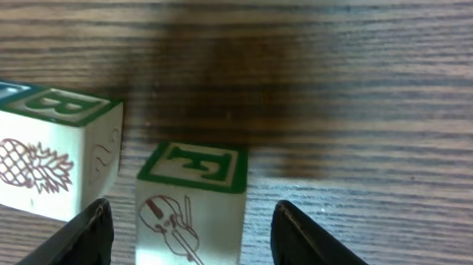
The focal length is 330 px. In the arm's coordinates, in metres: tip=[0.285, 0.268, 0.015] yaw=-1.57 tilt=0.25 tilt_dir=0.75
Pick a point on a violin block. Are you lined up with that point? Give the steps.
Violin block: pixel (191, 178)
Going straight down, the gripper lands at: (189, 217)
Offset right in the picture ≈ 0.001 m
Offset up in the picture ≈ 0.014 m
Picture right, in the arm's axes = (cos(yaw), sin(yaw)) = (cos(-1.57), sin(-1.57)) = (0.001, -1.000)
Picture up, in the arm's axes = (-sin(yaw), cos(yaw)) = (1.000, 0.001)
Move = offset right × picture right + offset up × picture up = 0.001 × (0.001, -1.000) + 0.014 × (1.000, 0.001) = (0.014, -0.001) m
New position = tip + move = (0.285, 0.268) + (0.014, -0.001) = (0.299, 0.267) m
Length of the move = √(0.014² + (-0.001)²) = 0.014 m
Lined up (within 0.02 m)? 0.014 < 0.02, so yes
